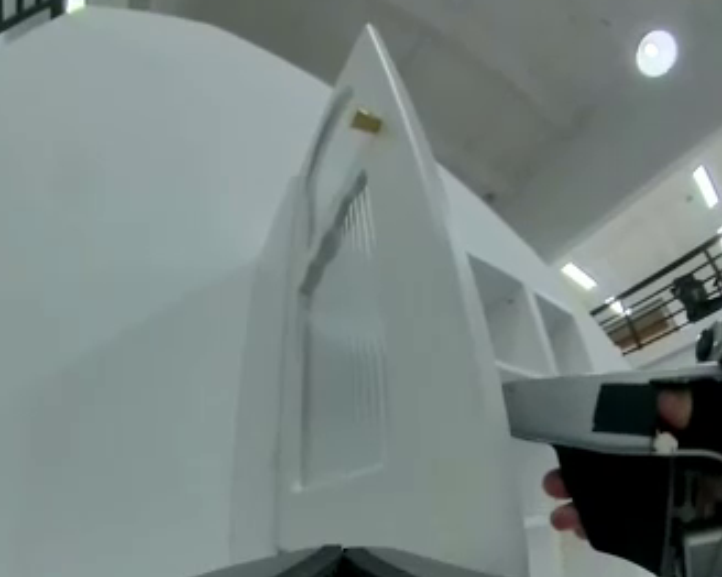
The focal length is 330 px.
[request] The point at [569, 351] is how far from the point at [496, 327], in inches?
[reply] 11.2 in.
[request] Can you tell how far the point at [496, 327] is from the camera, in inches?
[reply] 36.6 in.
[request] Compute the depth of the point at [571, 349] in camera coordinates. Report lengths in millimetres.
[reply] 965 mm.
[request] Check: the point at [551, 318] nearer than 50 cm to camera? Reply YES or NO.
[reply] NO.
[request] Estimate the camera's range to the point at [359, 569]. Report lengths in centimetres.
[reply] 7.3 cm.
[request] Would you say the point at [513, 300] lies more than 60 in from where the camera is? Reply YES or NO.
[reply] NO.
